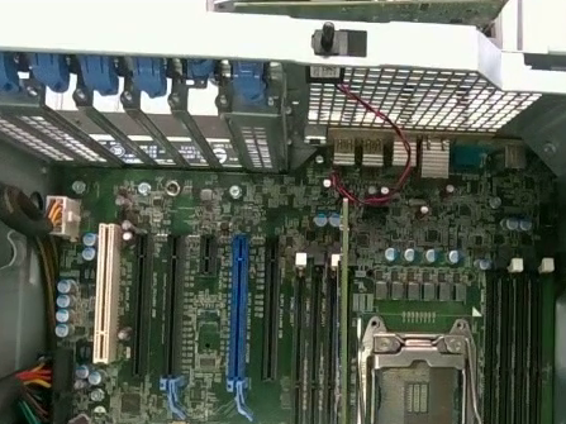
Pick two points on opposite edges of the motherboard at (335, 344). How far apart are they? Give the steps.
Actual size ≈ 30.7 cm
Edges: (77, 360), (550, 331)
Size in the image = √((550 - 77)² + (360 - 331)²) = 474 px
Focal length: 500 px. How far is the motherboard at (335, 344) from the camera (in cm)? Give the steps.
Distance = focal length · actual size / size in the image = 500 · 30.7 / 474 = 32.4 cm
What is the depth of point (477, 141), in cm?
30.4
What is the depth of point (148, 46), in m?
0.173
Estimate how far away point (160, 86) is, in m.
0.206
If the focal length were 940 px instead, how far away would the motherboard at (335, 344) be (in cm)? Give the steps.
Distance = focal length · actual size / size in the image = 940 · 30.7 / 474 = 60.9 cm
